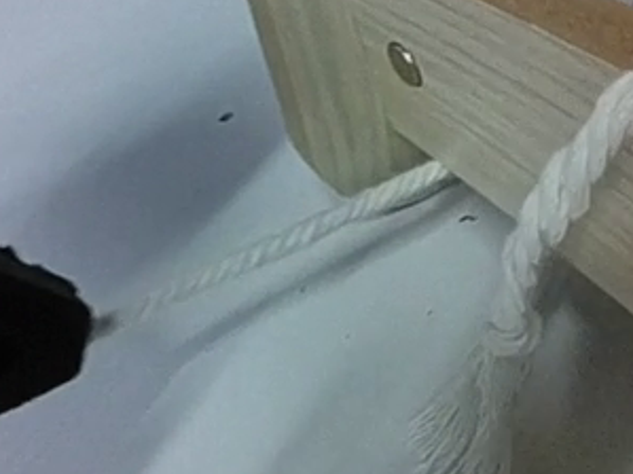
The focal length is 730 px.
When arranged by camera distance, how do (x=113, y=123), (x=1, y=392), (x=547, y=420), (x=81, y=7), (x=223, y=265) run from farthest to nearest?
(x=81, y=7), (x=113, y=123), (x=223, y=265), (x=547, y=420), (x=1, y=392)

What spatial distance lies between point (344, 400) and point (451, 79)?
71 millimetres

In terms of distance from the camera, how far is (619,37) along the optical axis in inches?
3.40

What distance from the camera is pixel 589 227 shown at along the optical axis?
0.110 metres

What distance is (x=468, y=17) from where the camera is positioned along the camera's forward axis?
10.6cm

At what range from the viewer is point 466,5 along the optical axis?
0.342 feet

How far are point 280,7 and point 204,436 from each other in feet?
0.297

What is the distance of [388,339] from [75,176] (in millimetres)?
114

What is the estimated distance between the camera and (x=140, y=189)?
8.09 inches

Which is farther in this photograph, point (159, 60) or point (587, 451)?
point (159, 60)

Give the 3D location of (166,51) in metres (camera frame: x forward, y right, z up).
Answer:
(0.251, -0.054, 0.066)

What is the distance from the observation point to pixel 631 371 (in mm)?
143

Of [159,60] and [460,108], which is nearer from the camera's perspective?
[460,108]

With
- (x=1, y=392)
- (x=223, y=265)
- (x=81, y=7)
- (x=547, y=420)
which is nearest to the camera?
(x=1, y=392)

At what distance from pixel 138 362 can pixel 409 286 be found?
2.59 inches

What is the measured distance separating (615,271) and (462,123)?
38 millimetres

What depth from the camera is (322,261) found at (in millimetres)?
177

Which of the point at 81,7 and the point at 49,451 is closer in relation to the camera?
the point at 49,451

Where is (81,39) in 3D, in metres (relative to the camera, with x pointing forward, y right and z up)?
(0.270, -0.093, 0.078)

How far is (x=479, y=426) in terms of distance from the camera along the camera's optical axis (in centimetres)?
14.1

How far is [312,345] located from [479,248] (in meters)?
0.046

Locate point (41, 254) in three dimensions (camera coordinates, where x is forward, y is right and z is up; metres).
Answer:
(0.195, -0.077, -0.005)

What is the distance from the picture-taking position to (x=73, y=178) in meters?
0.215
